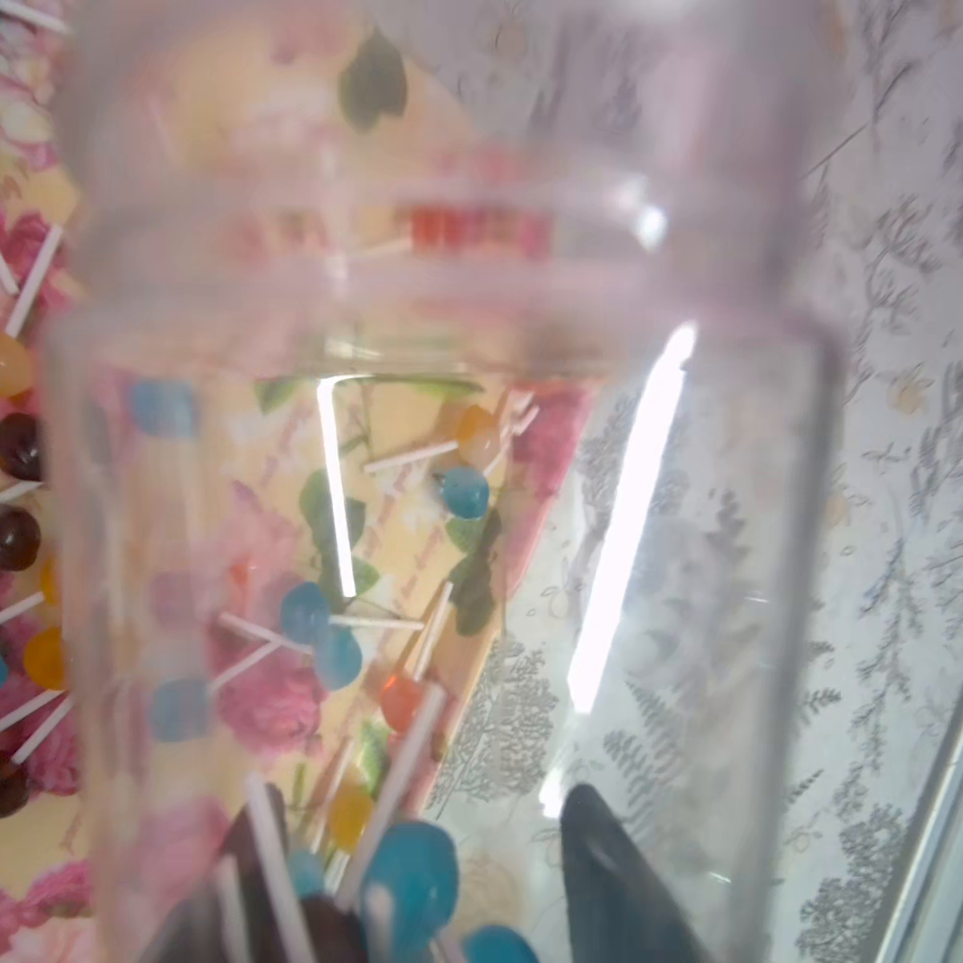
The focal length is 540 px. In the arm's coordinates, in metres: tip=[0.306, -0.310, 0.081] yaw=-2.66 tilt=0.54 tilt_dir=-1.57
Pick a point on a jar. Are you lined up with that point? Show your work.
Jar: at (427, 501)
Going straight down, the gripper lands at: (371, 685)
Offset right in the image: about 0.017 m
Offset up in the image: about 0.049 m
Image right, in the arm's axes = (cos(yaw), sin(yaw)) = (cos(-2.66), sin(-2.66)) = (-0.886, -0.463)
Image up, in the arm's axes = (-sin(yaw), cos(yaw)) = (0.463, -0.886)
Move = offset right * image right + offset up * image up = 0.017 * (-0.886, -0.463) + 0.049 * (0.463, -0.886) = (0.008, -0.051) m
New position = tip + move = (0.306, -0.310) + (0.008, -0.051) = (0.314, -0.361) m
Distance to move = sqrt(0.008^2 + (-0.051)^2) = 0.052 m
Lined up (within 0.02 m)? 0.052 >= 0.02, so no
